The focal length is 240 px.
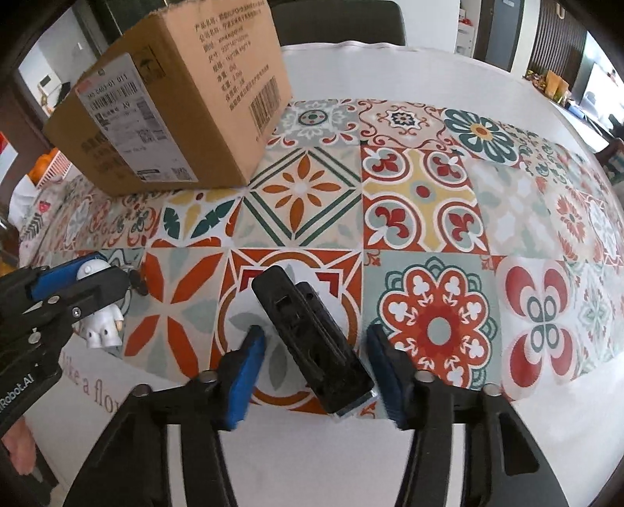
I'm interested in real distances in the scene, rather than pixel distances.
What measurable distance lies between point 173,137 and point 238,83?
0.190 ft

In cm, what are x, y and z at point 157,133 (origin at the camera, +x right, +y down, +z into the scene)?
(-11.1, -9.4, 12.2)

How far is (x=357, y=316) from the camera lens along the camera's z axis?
0.432 feet

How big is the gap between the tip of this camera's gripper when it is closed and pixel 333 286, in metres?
0.030

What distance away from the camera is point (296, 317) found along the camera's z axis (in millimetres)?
88

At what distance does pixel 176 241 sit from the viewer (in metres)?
0.170

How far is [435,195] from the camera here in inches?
6.13

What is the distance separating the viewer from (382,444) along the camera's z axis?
0.335 ft

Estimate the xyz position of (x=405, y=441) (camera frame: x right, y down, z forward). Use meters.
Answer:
(0.050, 0.095, 0.100)

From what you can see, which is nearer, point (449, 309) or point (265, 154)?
point (449, 309)

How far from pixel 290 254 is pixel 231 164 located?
0.079 metres

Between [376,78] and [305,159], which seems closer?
[305,159]

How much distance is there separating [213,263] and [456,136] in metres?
0.244

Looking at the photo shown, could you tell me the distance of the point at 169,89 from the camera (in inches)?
3.46

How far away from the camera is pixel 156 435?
0.154ft

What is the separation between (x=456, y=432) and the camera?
0.097m

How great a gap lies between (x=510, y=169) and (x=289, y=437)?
28.0cm

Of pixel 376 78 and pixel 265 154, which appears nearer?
pixel 265 154

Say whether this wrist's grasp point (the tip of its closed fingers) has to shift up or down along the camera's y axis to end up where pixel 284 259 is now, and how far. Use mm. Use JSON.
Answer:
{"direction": "up", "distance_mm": 42}

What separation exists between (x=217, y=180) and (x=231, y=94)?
72mm

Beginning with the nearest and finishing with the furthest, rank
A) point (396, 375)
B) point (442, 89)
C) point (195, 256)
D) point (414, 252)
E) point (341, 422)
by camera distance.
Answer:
point (396, 375), point (341, 422), point (414, 252), point (195, 256), point (442, 89)

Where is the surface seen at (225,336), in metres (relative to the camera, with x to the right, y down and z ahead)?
(-0.055, 0.042, 0.136)

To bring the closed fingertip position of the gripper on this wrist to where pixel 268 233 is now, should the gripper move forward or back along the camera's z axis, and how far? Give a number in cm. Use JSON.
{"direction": "forward", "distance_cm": 3.1}

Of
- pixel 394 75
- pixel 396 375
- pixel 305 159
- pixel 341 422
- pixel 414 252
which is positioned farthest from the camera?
pixel 394 75

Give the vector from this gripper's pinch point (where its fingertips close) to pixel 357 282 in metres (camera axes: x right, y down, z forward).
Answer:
(0.023, -0.029, 0.010)

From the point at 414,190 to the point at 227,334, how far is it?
16.1 cm

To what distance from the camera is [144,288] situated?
151mm
